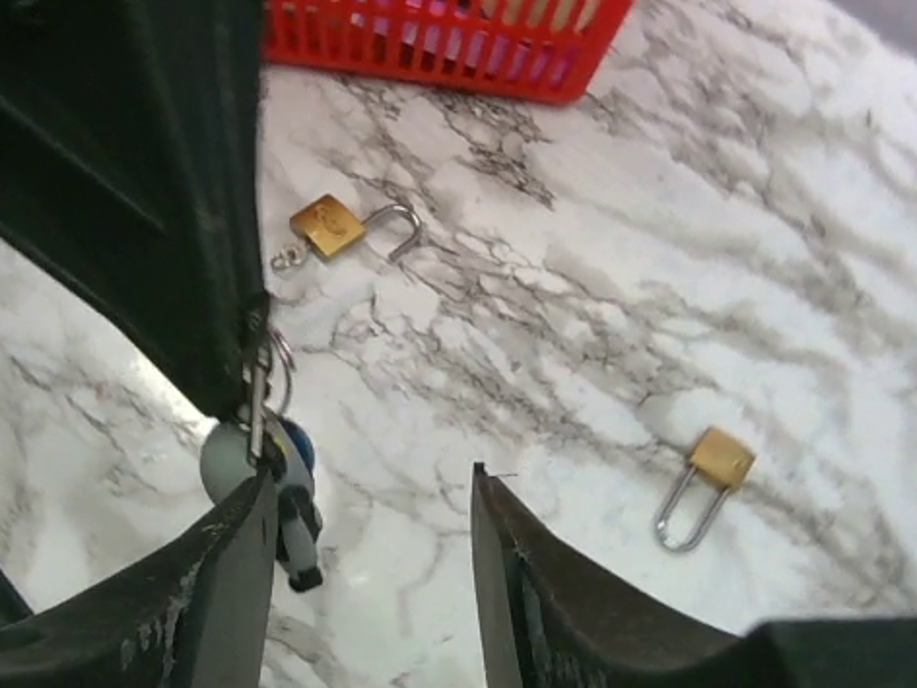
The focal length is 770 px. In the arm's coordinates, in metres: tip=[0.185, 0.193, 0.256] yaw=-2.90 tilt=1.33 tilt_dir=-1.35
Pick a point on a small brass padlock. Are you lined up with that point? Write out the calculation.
Small brass padlock: pixel (719, 457)
Going straight down, the gripper lands at: (350, 660)
Offset right in the image ≈ 0.198 m
Offset up in the image ≈ 0.104 m
Image right, in the arm's axes = (cos(yaw), sin(yaw)) = (cos(-2.90), sin(-2.90)) = (-0.971, -0.239)
Image up, in the arm's axes = (-sin(yaw), cos(yaw)) = (0.239, -0.971)
Move = offset right × image right + offset up × image up = 0.198 × (-0.971, -0.239) + 0.104 × (0.239, -0.971) = (-0.167, -0.148) m
Goal = tip + move = (0.185, 0.193) + (-0.167, -0.148) = (0.018, 0.045) m
Distance to move = √((-0.167)² + (-0.148)²) = 0.223 m
Lined up (within 0.02 m)? 0.223 ≥ 0.02, so no
